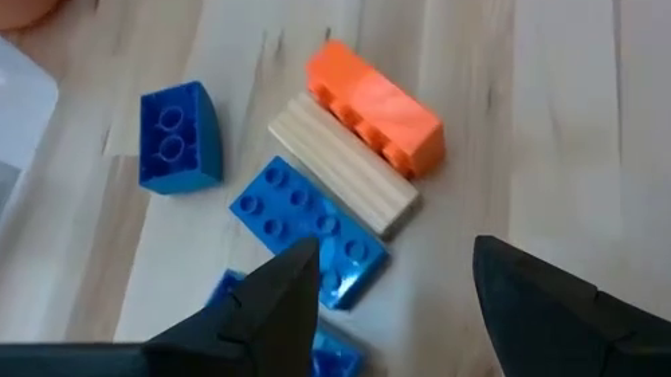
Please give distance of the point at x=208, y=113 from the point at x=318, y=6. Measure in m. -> 0.085
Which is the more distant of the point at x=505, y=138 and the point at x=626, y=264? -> point at x=505, y=138
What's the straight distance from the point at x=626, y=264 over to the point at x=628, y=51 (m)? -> 0.096
